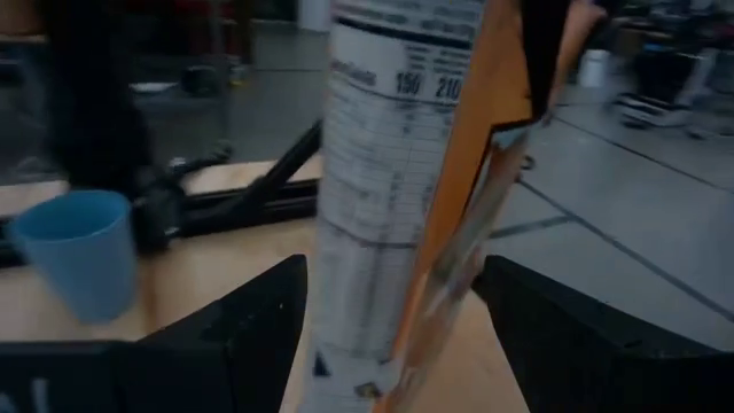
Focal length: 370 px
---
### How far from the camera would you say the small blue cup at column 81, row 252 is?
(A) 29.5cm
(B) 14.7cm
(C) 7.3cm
A

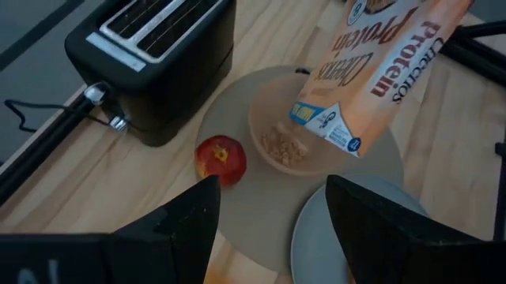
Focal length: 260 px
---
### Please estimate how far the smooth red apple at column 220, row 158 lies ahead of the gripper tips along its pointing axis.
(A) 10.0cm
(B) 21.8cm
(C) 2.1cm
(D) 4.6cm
B

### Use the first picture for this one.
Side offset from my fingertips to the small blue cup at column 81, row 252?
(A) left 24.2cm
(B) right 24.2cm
A

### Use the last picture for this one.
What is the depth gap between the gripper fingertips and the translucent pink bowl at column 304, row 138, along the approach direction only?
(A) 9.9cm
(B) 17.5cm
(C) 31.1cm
C

